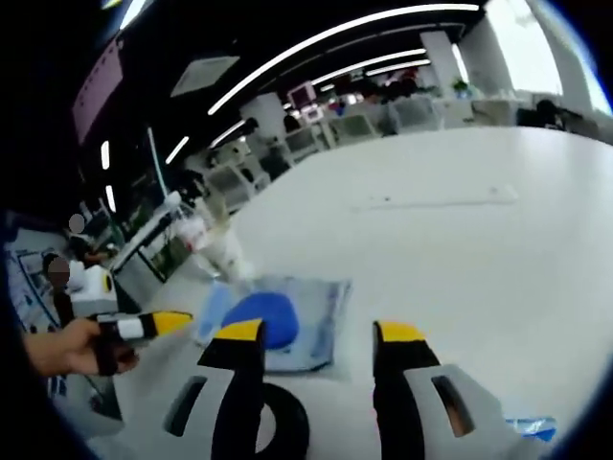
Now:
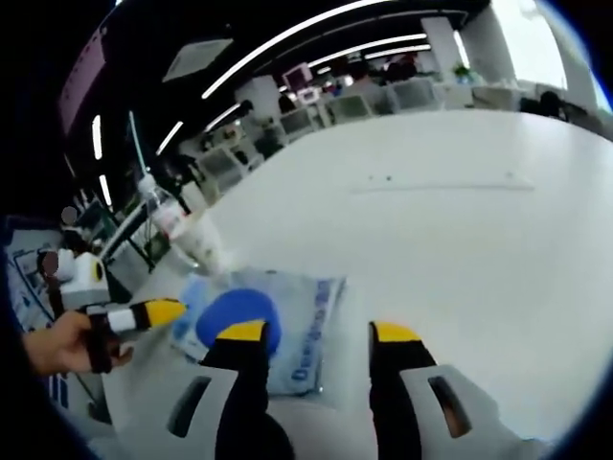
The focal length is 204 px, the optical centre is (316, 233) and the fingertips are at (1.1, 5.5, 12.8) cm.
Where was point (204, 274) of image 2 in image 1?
[226, 281]
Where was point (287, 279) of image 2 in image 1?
[303, 283]
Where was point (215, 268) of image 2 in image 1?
[235, 276]
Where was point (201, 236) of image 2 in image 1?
[224, 248]
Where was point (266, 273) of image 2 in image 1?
[285, 279]
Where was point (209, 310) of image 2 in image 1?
[234, 311]
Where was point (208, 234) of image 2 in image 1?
[230, 246]
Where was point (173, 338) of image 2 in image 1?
[198, 337]
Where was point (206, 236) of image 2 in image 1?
[228, 248]
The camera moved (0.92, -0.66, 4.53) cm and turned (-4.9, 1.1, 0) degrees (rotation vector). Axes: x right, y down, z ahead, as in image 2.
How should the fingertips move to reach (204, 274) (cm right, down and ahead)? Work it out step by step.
In image 1: (226, 281)
Lens distortion: too large to triangulate
Depth by eye ≈ 27.2 cm
Right of the camera ≈ -17.0 cm
Down from the camera ≈ 6.2 cm
Offset = (right, down, depth) - fingertips = (-17.0, 6.2, 27.2) - (1.1, 5.5, 12.8) = (-18.1, 0.7, 14.4) cm
Is that point where the fingertips would close? no
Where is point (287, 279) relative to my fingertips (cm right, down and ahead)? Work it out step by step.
In image 1: (303, 283)
Lens distortion: small
With the camera's turn undone = (303, 283) rotated by (4.9, -1.1, 0) degrees = (299, 265)
Shift in y = 265 - 279 = -14 px
Pixels from centre = 265 - 233 = 32 px
Depth = (focal length · move down - pixels from centre · move ahead) / shift = (204 · (-0.66) - 32 · 4.53) / (-14) = (-134.64 - 144.96) / (-14) = -279.6 / (-14) = 20.0 cm
Right of the camera = (x - centre x) · depth / focal length = (287 - 316) · 20.0 / 204 = -2.8 cm
Down from the camera = (y - centre y) · depth / focal length = (279 - 233) · 20.0 / 204 = 4.5 cm
Offset = (right, down, depth) - fingertips = (-2.8, 4.5, 20.0) - (1.1, 5.5, 12.8) = (-3.9, -1.0, 7.2) cm
Is that point where the fingertips would close? no
